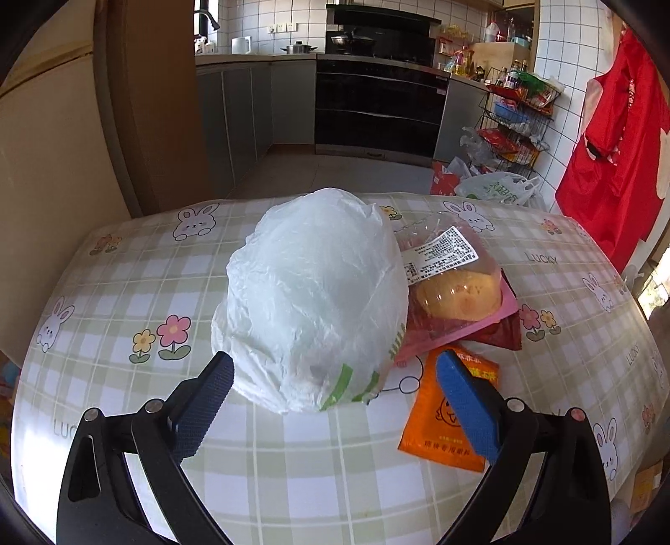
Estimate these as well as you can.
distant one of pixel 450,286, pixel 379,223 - pixel 450,286
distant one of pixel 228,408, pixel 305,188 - pixel 305,188
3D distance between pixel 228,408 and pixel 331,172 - 5 ft
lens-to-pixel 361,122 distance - 5 ft
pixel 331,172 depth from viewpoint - 5 ft
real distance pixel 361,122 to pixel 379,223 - 6 ft
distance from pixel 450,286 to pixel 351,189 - 4 ft
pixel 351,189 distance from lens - 5 ft
